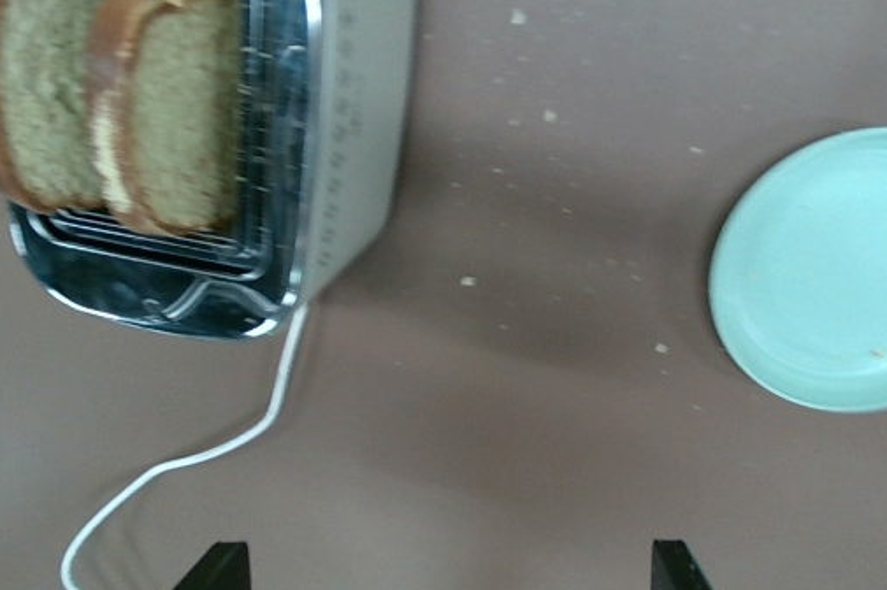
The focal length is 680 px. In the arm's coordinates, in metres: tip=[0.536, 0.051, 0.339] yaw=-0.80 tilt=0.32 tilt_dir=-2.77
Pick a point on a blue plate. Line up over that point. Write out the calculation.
Blue plate: pixel (873, 262)
Where the gripper would land: (540, 205)
Error right in the picture ≈ 0.226 m
Error up in the picture ≈ -0.036 m
Picture right, in the arm's axes = (cos(yaw), sin(yaw)) = (cos(-0.80), sin(-0.80)) = (0.697, -0.717)
Picture up, in the arm's axes = (-sin(yaw), cos(yaw)) = (0.717, 0.697)
Move = error right × picture right + error up × picture up = 0.226 × (0.697, -0.717) + (-0.036) × (0.717, 0.697) = (0.132, -0.187) m
New position = tip + move = (0.536, 0.051) + (0.132, -0.187) = (0.668, -0.136) m
Distance to move = √(0.132² + (-0.187)²) = 0.229 m
Lined up before moving (within 0.02 m)? 0.229 ≥ 0.02, so no
